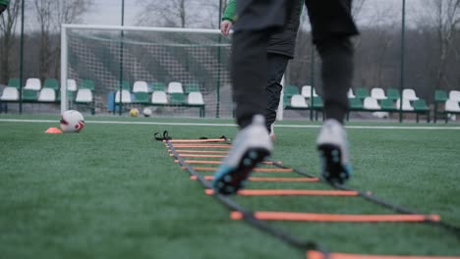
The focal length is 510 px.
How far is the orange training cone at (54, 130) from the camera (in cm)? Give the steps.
Endpoints: (44, 132), (62, 132)
Real size ~ 18.6 cm
Apparent size = 62 - 44 = 18 px
Depth = focal length * real size / apparent size = 510 * 18.6 / 18 = 527.0 cm
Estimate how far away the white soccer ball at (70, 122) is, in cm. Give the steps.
Endpoints: (59, 121), (84, 121)
Real size ~ 25.7 cm
Apparent size = 84 - 59 = 25 px
Depth = focal length * real size / apparent size = 510 * 25.7 / 25 = 524.3 cm
